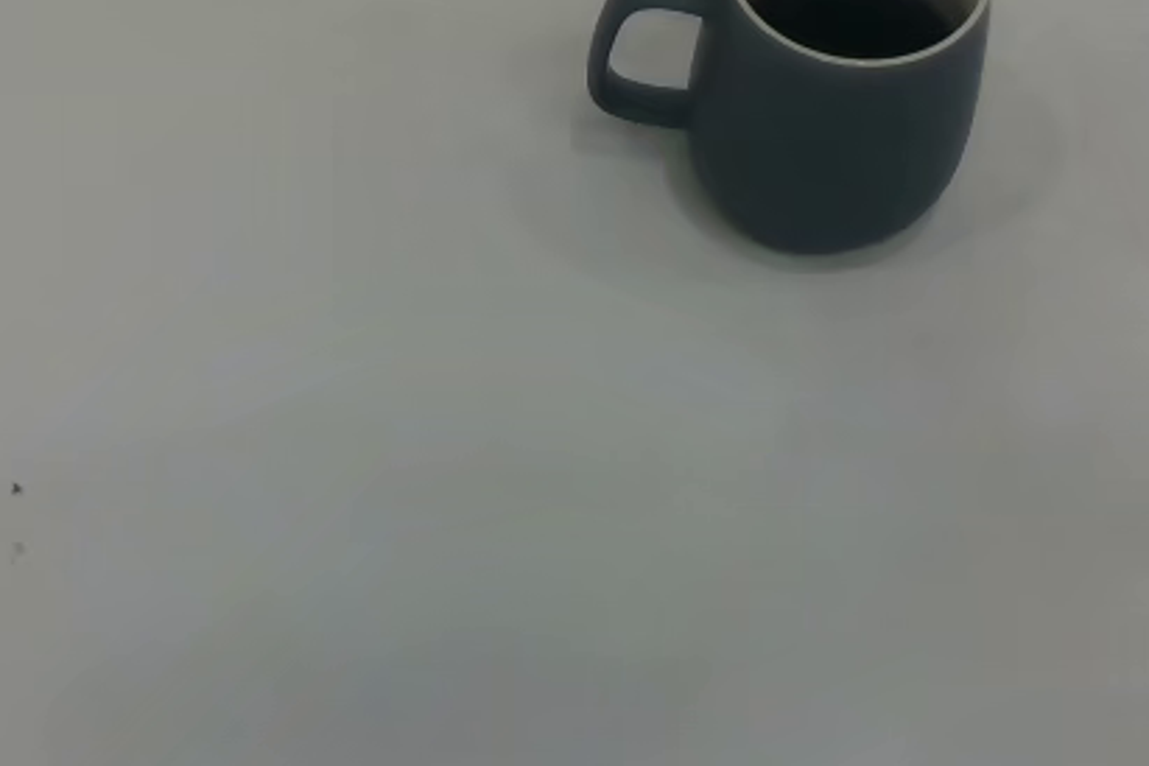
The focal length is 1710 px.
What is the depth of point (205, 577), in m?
0.524
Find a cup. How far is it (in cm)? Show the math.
Position in the image: (840, 127)
Edge pixels: (588, 86), (979, 86)
Span in pixels = 979 - 588 = 391 px
Real span ≈ 13.0 cm
Depth = focal length * real span / span in pixels = 1710 * 13.0 / 391 = 56.9 cm
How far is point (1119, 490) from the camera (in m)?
0.543
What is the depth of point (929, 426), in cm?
55.3
